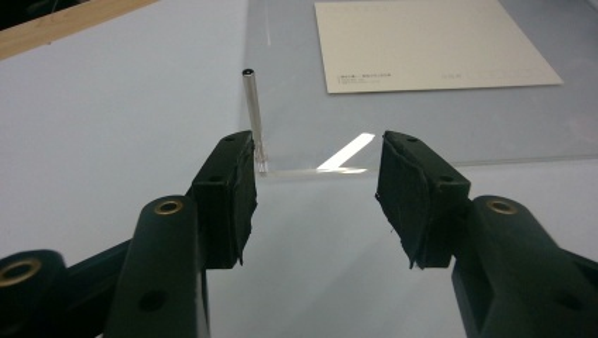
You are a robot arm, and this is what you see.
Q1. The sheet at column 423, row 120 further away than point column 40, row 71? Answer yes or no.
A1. No.

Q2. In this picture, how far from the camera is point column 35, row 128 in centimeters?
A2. 21.9 centimetres.

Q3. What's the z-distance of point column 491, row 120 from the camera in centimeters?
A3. 21.6 centimetres.

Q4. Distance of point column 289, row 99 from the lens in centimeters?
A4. 23.3 centimetres.

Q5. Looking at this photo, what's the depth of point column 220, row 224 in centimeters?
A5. 8.0 centimetres.

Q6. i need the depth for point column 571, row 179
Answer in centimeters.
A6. 18.8 centimetres.

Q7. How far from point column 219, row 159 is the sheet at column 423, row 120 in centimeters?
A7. 17.4 centimetres.

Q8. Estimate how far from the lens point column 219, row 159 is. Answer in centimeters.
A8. 8.8 centimetres.

